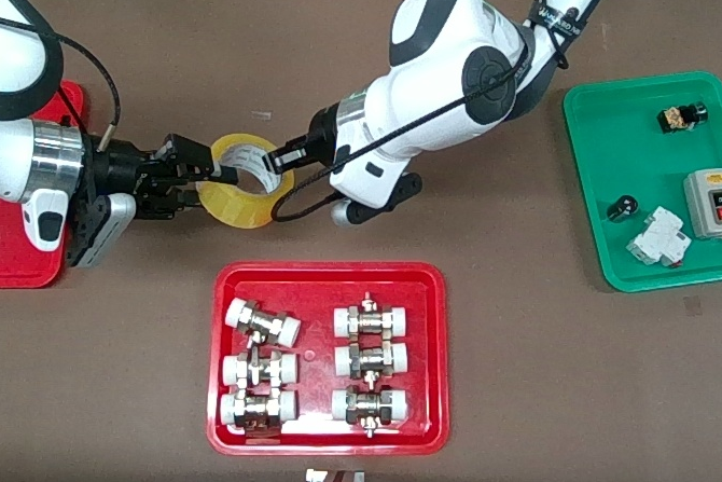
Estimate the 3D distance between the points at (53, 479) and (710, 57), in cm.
120.0
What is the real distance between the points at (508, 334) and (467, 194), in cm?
22.0
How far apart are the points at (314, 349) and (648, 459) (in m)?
0.490
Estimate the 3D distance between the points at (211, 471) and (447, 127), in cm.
63.4
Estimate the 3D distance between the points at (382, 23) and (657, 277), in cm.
59.8
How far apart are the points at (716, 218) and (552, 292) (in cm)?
26.1
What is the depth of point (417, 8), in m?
0.688
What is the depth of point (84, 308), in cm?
104.4
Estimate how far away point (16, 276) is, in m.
1.051
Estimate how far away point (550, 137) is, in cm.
113.6
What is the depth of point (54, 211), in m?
0.712
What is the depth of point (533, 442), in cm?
98.9
